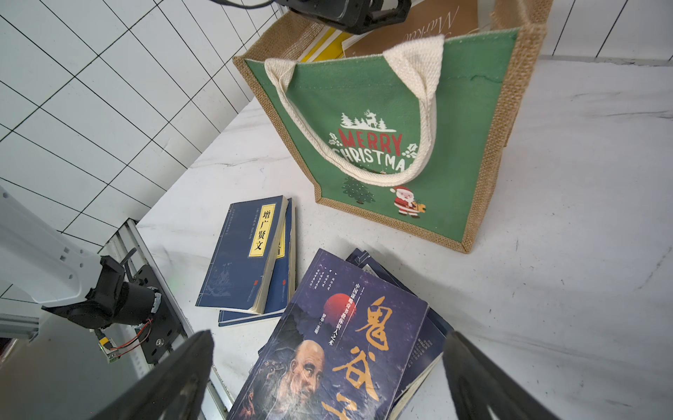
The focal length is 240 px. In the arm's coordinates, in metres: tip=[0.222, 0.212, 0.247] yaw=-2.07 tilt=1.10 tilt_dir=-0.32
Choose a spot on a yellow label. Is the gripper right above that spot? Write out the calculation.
Yellow label: at (260, 238)
Going straight down, the gripper lands at: (384, 367)
Offset right in the picture ≈ -0.189 m
Offset up in the picture ≈ 0.176 m
Picture right, in the arm's axes = (cos(yaw), sin(yaw)) = (cos(-2.07), sin(-2.07)) = (-0.479, -0.878)
Picture up, in the arm's axes = (-sin(yaw), cos(yaw)) = (0.878, -0.479)
Move = offset right · picture right + offset up · picture up = -0.189 · (-0.479, -0.878) + 0.176 · (0.878, -0.479) = (0.245, 0.082) m
New position = tip + move = (0.222, 0.212) + (0.245, 0.082) = (0.467, 0.294) m
Distance to move = √(0.245² + 0.082²) = 0.258 m
Lined up (within 0.02 m)? 0.258 ≥ 0.02, so no
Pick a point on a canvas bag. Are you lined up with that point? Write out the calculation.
Canvas bag: at (393, 126)
Going straight down, the gripper lands at: (384, 367)
Offset right in the picture ≈ 0.045 m
Offset up in the picture ≈ 0.169 m
Picture right, in the arm's axes = (cos(yaw), sin(yaw)) = (cos(-2.07), sin(-2.07)) = (-0.479, -0.878)
Picture up, in the arm's axes = (-sin(yaw), cos(yaw)) = (0.878, -0.479)
Move = offset right · picture right + offset up · picture up = 0.045 · (-0.479, -0.878) + 0.169 · (0.878, -0.479) = (0.127, -0.120) m
New position = tip + move = (0.222, 0.212) + (0.127, -0.120) = (0.349, 0.092) m
Distance to move = √(0.127² + (-0.120)²) = 0.175 m
Lined up (within 0.02 m)? 0.175 ≥ 0.02, so no
